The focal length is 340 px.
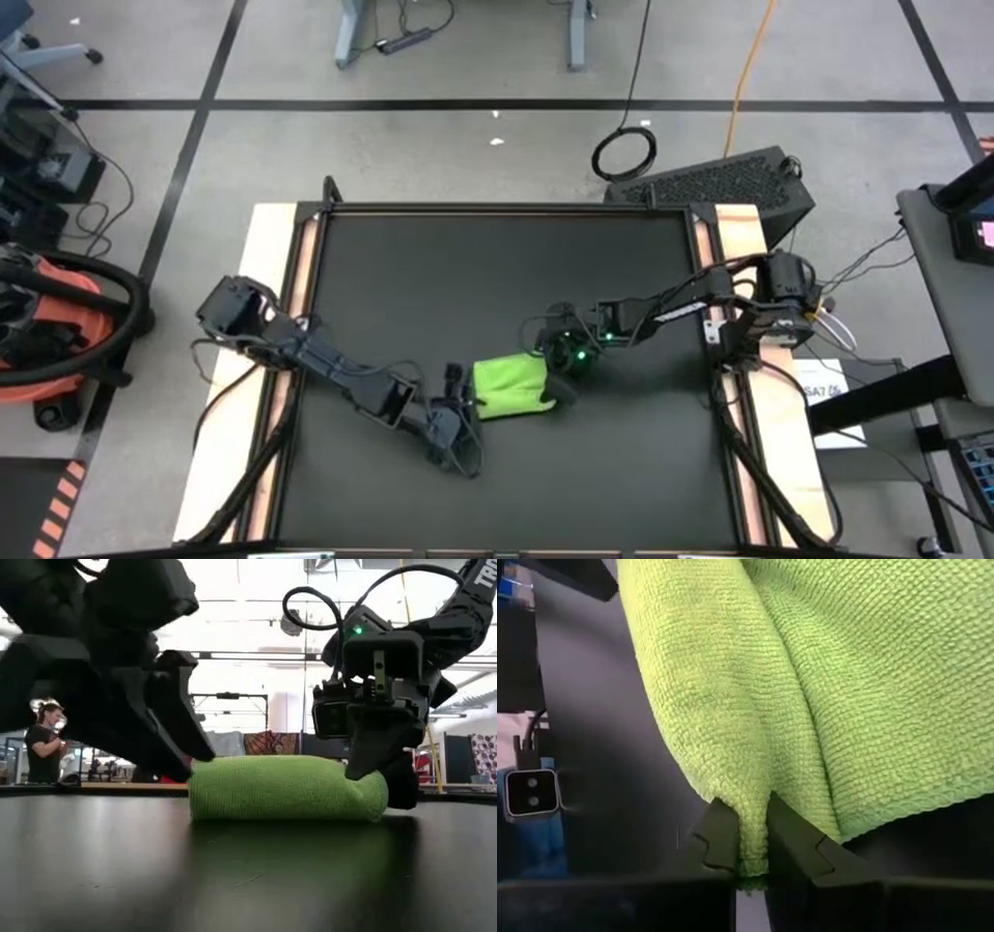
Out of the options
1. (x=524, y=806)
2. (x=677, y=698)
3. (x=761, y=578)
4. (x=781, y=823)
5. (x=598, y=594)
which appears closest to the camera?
(x=781, y=823)

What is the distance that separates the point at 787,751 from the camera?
0.12 metres

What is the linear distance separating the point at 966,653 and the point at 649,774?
173 millimetres

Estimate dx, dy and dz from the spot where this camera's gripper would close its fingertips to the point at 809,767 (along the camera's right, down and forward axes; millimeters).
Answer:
(20, -11, 10)

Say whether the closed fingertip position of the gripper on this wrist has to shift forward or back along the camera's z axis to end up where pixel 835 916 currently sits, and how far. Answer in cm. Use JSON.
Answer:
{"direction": "back", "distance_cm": 5.9}

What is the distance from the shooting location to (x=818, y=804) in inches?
4.58

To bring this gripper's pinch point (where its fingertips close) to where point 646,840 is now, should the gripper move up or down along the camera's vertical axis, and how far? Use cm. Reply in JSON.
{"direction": "down", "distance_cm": 4.3}

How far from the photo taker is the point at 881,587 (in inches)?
4.31

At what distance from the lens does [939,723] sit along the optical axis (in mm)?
103

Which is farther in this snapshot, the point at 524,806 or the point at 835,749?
the point at 524,806

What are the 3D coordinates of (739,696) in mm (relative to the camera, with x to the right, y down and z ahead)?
(-2, -17, 115)

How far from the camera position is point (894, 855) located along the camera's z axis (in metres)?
0.11

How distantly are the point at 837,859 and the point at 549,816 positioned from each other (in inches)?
13.03

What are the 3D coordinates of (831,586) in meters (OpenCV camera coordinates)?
(0.031, -0.057, 0.122)

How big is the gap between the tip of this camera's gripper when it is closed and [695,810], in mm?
75

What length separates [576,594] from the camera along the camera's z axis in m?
0.29

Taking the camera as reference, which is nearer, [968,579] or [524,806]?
[968,579]

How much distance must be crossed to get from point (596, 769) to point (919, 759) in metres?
0.24

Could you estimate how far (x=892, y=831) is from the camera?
0.11 metres

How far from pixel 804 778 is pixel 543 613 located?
0.38 meters

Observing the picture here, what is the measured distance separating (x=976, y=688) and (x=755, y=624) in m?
0.07

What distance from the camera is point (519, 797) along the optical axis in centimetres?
30.0

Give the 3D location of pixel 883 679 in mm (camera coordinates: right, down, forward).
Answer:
(46, -22, 115)

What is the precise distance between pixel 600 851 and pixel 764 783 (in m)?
0.22

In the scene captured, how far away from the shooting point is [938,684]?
0.340ft

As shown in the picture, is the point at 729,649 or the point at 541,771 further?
the point at 541,771

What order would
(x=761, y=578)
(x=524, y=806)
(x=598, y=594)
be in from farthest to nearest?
1. (x=524, y=806)
2. (x=598, y=594)
3. (x=761, y=578)
